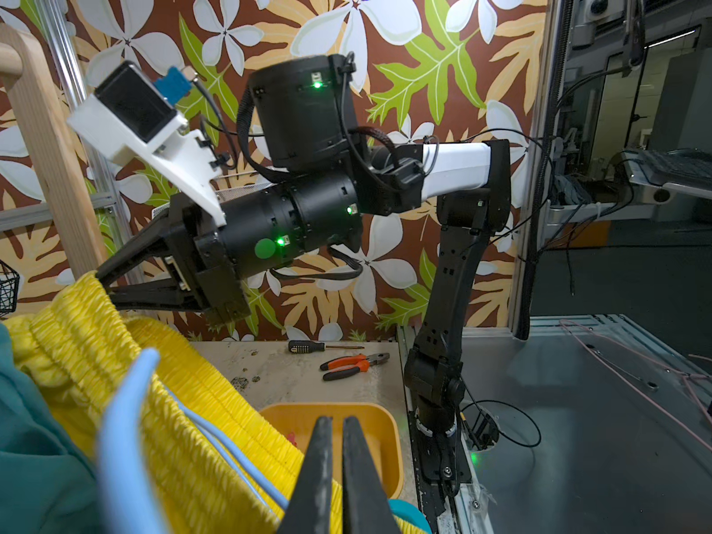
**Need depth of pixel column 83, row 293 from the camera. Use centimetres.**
17 centimetres

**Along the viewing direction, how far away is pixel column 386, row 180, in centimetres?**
24 centimetres

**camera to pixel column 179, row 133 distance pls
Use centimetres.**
18 centimetres

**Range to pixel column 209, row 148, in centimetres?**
22 centimetres

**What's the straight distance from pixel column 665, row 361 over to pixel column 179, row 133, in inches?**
37 inches

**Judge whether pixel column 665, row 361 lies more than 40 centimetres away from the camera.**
yes

